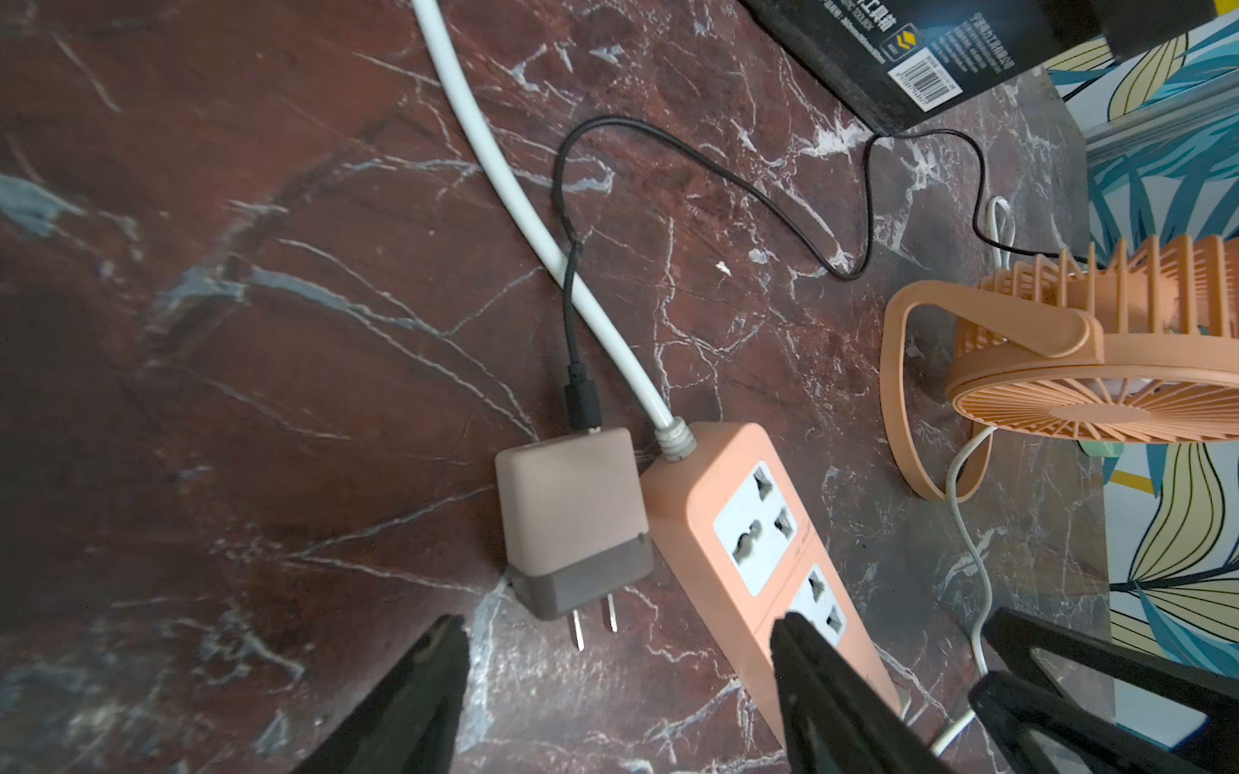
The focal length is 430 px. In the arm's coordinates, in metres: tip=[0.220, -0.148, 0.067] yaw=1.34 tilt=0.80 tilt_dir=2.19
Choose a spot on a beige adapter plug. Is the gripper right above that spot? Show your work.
Beige adapter plug: at (570, 487)
Going straight down, the gripper lands at: (554, 588)
Error right in the picture ≈ 0.005 m
Error up in the picture ≈ 0.026 m
Picture right, in the arm's axes = (cos(yaw), sin(yaw)) = (cos(1.34), sin(1.34)) = (0.229, 0.973)
Picture up, in the arm's axes = (-sin(yaw), cos(yaw)) = (-0.973, 0.229)
Move = error right × picture right + error up × picture up = 0.005 × (0.229, 0.973) + 0.026 × (-0.973, 0.229) = (-0.024, 0.011) m
New position = tip + move = (0.220, -0.148) + (-0.024, 0.011) = (0.196, -0.137) m
Distance to move = √((-0.024)² + 0.011²) = 0.026 m
Lined up (within 0.02 m)? 0.026 ≥ 0.02, so no
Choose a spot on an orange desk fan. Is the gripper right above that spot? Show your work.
Orange desk fan: at (1094, 353)
Going straight down, the gripper lands at: (554, 588)
Error right in the picture ≈ 0.227 m
Error up in the picture ≈ 0.074 m
Picture right, in the arm's axes = (cos(yaw), sin(yaw)) = (cos(1.34), sin(1.34)) = (0.229, 0.973)
Picture up, in the arm's axes = (-sin(yaw), cos(yaw)) = (-0.973, 0.229)
Move = error right × picture right + error up × picture up = 0.227 × (0.229, 0.973) + 0.074 × (-0.973, 0.229) = (-0.020, 0.238) m
New position = tip + move = (0.220, -0.148) + (-0.020, 0.238) = (0.200, 0.090) m
Distance to move = √((-0.020)² + 0.238²) = 0.239 m
Lined up (within 0.02 m)? 0.239 ≥ 0.02, so no
